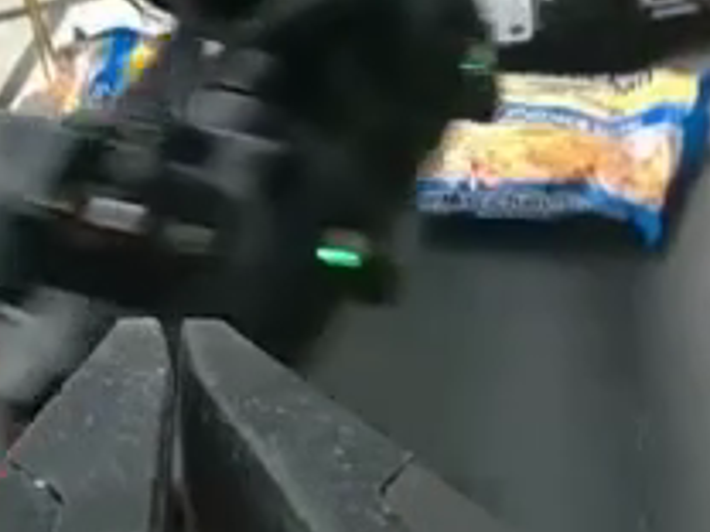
Measured from the camera, the spot at (x=319, y=49) is 0.244 m away.
Checking the spot at (x=22, y=404) against the spot at (x=708, y=445), the farther from the camera turns out to be the spot at (x=708, y=445).
In the real scene, the spot at (x=206, y=237) and the spot at (x=547, y=421) are separated by 0.303 m, point to point.
The actual distance between the spot at (x=104, y=196) and the spot at (x=708, y=445) is close to 0.335 m.
Between the spot at (x=325, y=124) and the spot at (x=547, y=421), the lens is nearest to the spot at (x=325, y=124).
